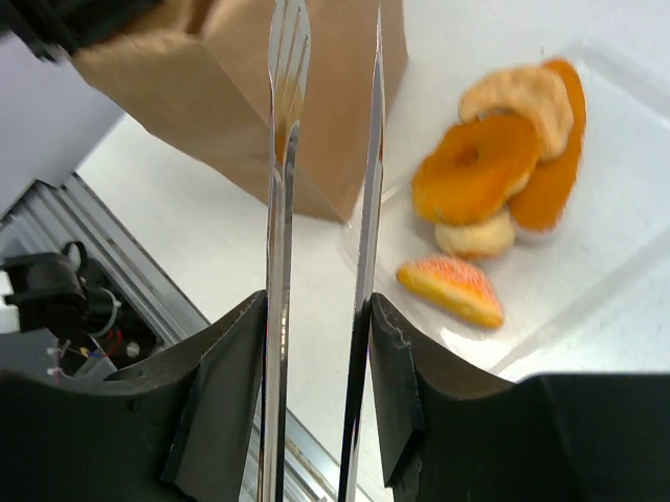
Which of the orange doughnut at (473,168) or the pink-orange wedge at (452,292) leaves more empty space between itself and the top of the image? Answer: the pink-orange wedge
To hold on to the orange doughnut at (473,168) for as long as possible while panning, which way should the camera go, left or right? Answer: right
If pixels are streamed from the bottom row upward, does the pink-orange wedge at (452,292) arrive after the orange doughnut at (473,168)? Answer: no
